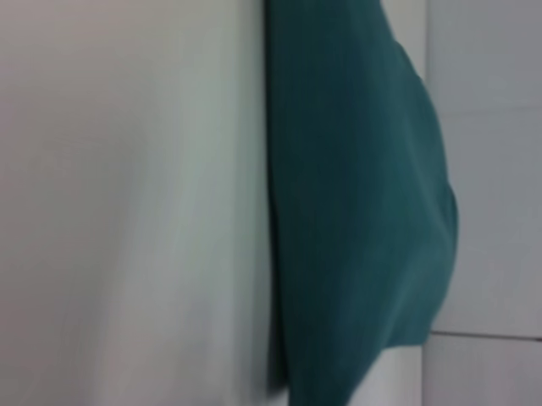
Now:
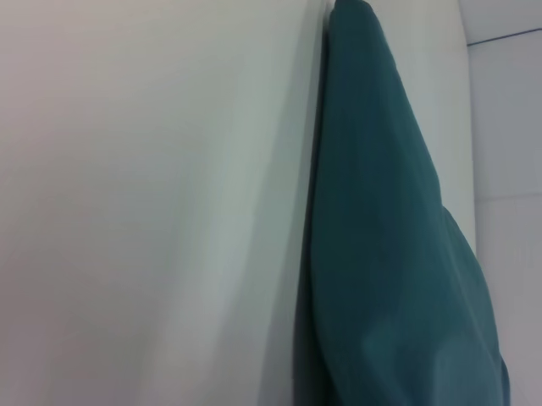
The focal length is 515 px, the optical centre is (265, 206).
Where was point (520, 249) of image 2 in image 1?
[467, 168]
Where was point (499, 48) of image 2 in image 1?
out of view
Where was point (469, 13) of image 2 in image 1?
out of view
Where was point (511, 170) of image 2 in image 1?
[465, 87]
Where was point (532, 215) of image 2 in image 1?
[482, 133]
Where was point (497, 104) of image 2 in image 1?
[457, 17]
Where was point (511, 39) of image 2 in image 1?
out of view
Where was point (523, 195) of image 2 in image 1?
[475, 113]
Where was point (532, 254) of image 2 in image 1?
[479, 173]
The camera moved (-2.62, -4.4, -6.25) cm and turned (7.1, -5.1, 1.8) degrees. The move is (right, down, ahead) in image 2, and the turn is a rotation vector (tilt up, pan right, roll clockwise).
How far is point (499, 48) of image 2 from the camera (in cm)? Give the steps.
Match in image 1: out of view, so can't triangulate
Estimated depth ≈ 111.7 cm
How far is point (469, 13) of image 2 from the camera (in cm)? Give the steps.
Match in image 1: out of view, so can't triangulate
Estimated depth ≈ 107.4 cm
